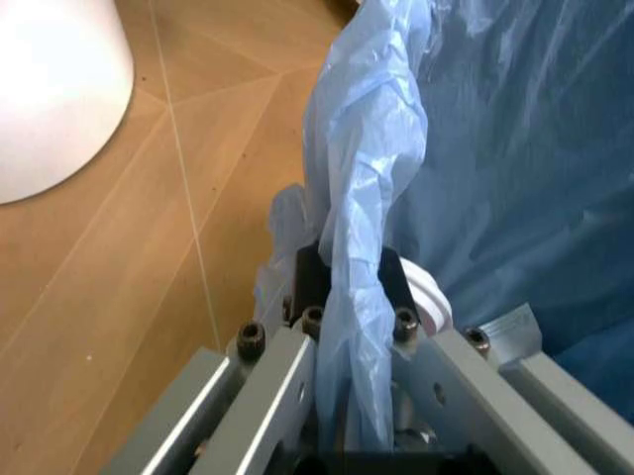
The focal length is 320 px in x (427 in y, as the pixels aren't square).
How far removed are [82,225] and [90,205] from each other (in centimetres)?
2.5

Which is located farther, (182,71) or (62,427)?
(182,71)

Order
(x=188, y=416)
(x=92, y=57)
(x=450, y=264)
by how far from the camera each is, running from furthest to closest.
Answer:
(x=92, y=57) > (x=450, y=264) > (x=188, y=416)

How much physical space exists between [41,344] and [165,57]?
395 mm

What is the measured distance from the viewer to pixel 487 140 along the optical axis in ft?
0.627

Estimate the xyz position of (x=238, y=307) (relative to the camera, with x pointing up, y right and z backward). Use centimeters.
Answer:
(-7.1, -10.3, -43.8)

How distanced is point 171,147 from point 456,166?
0.450 meters

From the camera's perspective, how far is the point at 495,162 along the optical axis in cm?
19.7

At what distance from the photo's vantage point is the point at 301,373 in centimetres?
8.0

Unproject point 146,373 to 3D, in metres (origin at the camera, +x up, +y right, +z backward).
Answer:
(-0.127, -0.209, -0.398)

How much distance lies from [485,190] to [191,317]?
36.7 cm

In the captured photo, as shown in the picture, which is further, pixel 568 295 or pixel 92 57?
pixel 92 57

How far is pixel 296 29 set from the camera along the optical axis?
2.082ft

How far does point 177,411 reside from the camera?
6.8cm

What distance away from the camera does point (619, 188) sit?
171 mm

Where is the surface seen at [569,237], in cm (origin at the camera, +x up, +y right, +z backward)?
(0.1, 15.5, -19.2)

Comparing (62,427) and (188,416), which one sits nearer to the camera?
(188,416)

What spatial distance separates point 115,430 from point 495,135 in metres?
0.444

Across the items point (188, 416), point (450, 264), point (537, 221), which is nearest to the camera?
point (188, 416)

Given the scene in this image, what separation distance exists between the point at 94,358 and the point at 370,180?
437 mm

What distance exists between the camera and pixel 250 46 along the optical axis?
1.991 ft

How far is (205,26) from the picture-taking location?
24.11 inches

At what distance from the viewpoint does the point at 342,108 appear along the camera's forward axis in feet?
0.337
